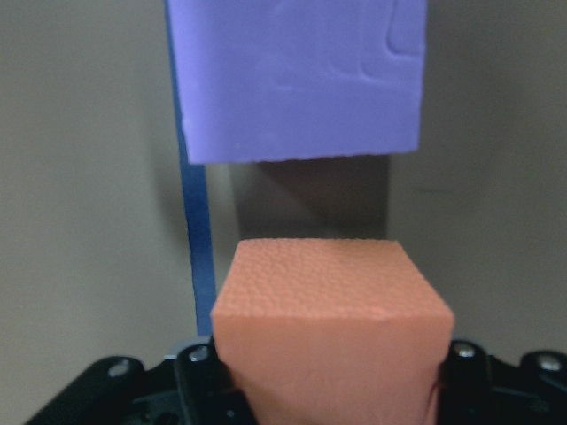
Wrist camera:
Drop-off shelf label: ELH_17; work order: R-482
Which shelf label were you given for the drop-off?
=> The drop-off shelf label is ELH_17.
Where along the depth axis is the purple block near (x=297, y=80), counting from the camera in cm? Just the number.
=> 9.6
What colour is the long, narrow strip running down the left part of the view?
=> Blue
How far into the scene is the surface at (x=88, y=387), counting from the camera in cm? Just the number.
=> 9.5
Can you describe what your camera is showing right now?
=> An orange block with a slightly textured surface sits between the dark jaws of your gripper. Beyond it is a purple block, with a blue strip running along the left over a plain greyish surface.
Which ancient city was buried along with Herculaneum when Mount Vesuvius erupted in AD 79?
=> Pompeii was buried along with Herculaneum in that eruption.
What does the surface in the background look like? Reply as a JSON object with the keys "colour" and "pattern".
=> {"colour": "grey", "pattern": "plain"}
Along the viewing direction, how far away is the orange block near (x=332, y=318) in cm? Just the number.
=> 9.5
